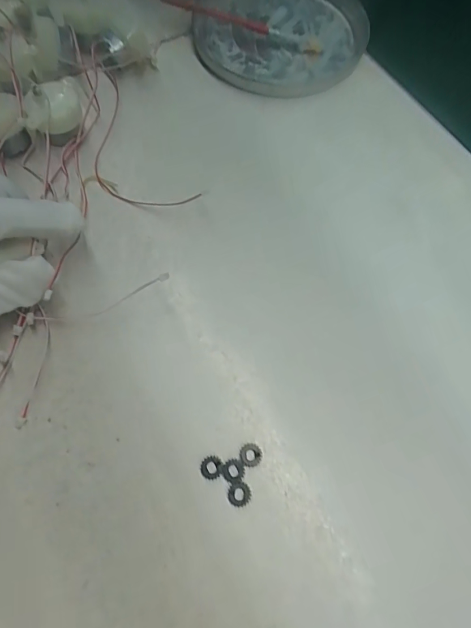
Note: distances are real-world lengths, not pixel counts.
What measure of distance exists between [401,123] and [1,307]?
0.269m

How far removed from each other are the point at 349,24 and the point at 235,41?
0.095 m

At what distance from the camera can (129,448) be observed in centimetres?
19.7

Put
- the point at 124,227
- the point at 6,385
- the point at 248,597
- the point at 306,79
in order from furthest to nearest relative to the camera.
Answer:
1. the point at 306,79
2. the point at 124,227
3. the point at 6,385
4. the point at 248,597

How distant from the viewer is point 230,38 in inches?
11.92

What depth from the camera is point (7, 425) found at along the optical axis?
0.635 feet

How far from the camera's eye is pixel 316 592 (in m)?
0.178

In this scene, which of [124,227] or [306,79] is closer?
[124,227]

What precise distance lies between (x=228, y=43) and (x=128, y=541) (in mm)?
336

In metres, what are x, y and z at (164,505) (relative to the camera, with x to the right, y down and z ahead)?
(-0.033, 0.087, 0.188)

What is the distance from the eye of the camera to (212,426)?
20.2 cm

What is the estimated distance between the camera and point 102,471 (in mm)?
192

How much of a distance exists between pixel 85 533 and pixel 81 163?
208 millimetres

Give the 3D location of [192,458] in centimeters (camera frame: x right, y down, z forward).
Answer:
(-2.0, 6.9, 19.5)

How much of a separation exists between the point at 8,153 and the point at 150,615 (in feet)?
0.856

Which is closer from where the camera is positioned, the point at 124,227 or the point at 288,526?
the point at 288,526

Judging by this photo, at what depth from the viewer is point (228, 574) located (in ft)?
0.592

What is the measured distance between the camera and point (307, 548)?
0.184m

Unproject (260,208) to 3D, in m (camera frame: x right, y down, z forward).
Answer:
(0.016, -0.069, 0.261)

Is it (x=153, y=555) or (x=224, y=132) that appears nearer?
(x=153, y=555)

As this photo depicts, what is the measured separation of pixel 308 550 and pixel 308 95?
0.930 feet

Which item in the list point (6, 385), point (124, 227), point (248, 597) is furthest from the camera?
point (124, 227)

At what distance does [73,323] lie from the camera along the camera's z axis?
0.218m
